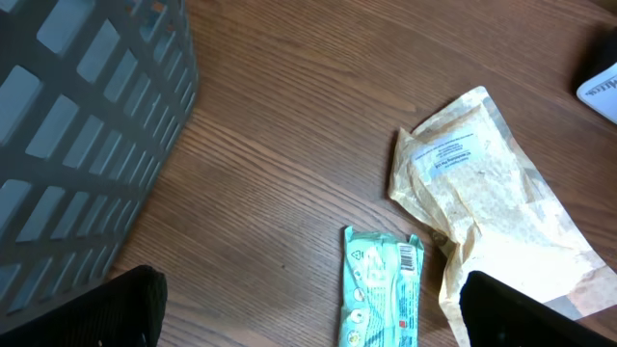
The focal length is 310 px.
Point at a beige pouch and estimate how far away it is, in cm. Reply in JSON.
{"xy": [468, 184], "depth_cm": 29.0}
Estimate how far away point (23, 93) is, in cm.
10.7
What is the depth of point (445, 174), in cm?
29.2
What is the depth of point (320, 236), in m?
0.314
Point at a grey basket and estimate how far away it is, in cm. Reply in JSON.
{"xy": [99, 66], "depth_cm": 14.0}
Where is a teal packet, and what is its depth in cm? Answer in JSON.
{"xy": [382, 268], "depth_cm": 29.2}
